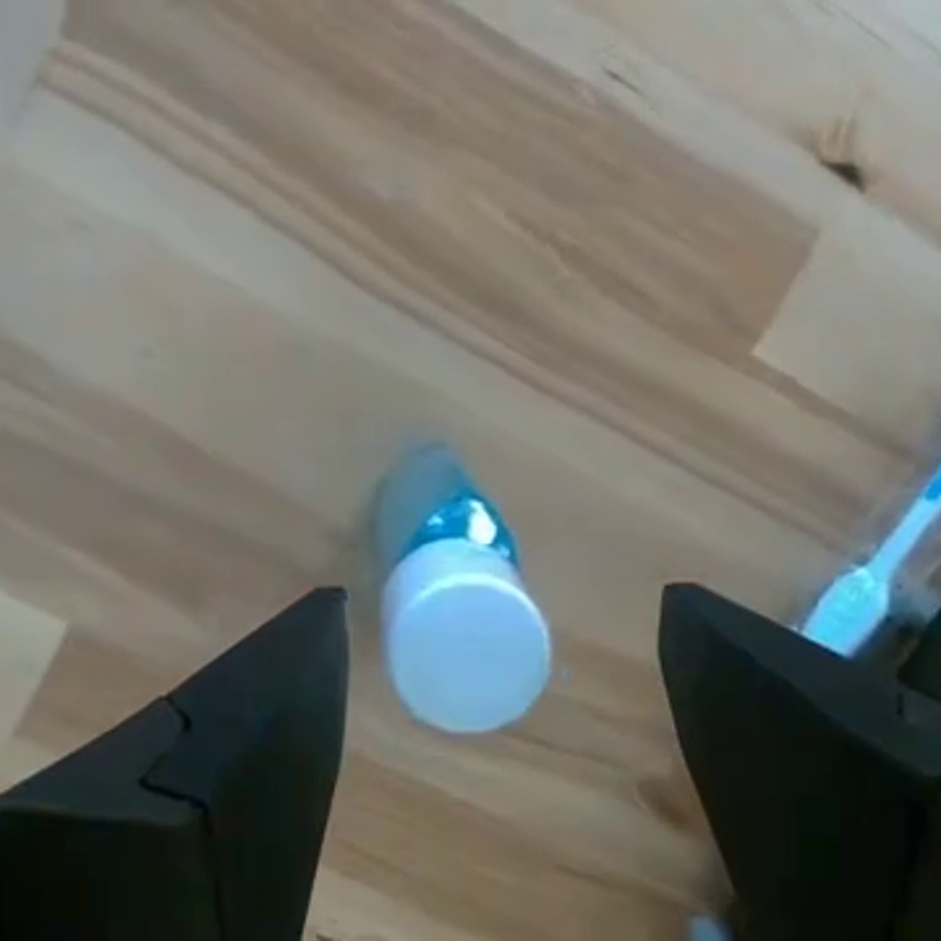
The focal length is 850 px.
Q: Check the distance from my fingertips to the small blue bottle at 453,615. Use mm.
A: 9
